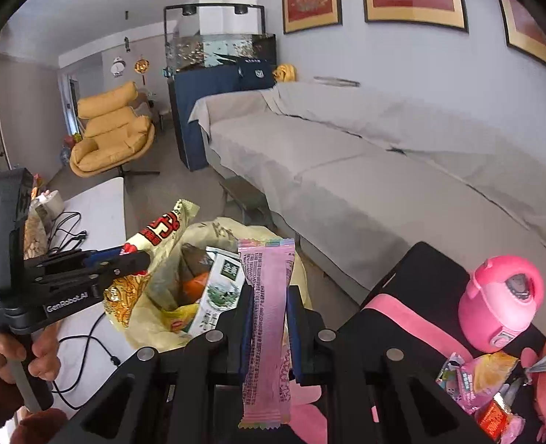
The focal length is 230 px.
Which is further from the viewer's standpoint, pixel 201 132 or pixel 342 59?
pixel 201 132

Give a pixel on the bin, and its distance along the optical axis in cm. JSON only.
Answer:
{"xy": [158, 323], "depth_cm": 21.8}

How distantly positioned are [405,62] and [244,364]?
151.1 cm

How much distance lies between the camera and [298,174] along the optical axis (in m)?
0.78

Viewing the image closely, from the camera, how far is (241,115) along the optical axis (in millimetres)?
1590

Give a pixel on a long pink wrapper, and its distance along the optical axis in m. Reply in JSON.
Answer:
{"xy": [266, 316], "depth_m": 0.102}

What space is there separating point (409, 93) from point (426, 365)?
1375 mm

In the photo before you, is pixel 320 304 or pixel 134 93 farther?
pixel 134 93

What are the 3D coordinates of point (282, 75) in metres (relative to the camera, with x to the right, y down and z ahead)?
(0.083, -1.276, 1.675)

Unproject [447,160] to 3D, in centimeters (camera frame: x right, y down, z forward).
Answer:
(76.7, -28.3, 75.0)

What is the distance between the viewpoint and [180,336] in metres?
0.21

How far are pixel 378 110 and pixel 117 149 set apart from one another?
175.2 cm

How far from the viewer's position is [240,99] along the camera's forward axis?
1552 mm

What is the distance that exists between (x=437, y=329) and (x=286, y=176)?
72.4 centimetres

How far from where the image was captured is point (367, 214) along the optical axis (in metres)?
0.57

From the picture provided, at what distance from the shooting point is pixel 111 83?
348.7 centimetres

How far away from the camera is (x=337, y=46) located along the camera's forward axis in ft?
4.04

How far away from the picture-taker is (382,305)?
0.24 meters

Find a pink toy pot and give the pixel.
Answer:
(499, 305)

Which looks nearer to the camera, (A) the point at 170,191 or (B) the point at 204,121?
(B) the point at 204,121

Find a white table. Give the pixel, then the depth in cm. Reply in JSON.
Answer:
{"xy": [96, 220], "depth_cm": 62.1}
